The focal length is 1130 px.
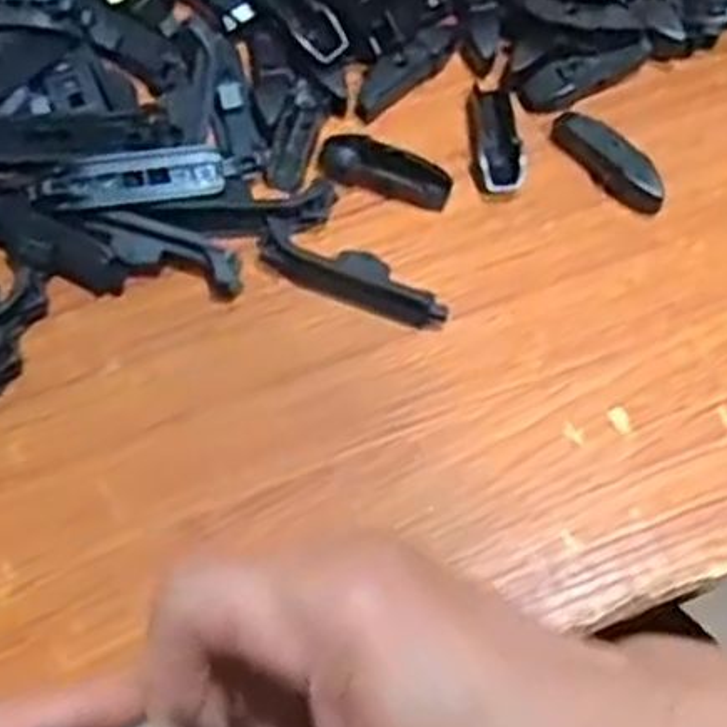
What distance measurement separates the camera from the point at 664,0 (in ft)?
1.486

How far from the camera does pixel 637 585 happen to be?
38.4cm

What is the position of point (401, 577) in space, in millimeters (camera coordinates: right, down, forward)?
(9, 49, 259)

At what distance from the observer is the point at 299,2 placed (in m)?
0.450

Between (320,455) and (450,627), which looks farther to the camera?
(320,455)

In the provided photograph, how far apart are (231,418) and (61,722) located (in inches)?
7.02

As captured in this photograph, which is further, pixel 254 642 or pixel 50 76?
pixel 50 76

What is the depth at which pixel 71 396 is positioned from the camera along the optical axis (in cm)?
41.4

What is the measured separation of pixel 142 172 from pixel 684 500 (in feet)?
0.759

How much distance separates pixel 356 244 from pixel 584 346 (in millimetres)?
96

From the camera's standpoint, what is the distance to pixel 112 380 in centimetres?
41.6

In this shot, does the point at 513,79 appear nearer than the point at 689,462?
No

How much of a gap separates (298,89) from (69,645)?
9.03 inches

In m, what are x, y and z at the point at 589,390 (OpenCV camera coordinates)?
(0.082, 0.010, 0.411)

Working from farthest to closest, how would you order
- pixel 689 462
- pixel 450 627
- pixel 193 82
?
pixel 193 82
pixel 689 462
pixel 450 627

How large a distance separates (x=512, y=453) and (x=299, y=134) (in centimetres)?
15.4

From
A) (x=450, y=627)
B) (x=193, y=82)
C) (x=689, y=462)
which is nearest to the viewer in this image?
(x=450, y=627)

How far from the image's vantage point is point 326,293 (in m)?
0.426

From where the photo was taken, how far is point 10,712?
241 millimetres

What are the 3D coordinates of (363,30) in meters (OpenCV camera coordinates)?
(0.000, -0.132, 0.449)

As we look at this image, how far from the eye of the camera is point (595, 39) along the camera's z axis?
0.452 m

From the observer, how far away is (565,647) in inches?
10.47

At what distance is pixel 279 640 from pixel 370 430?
158mm
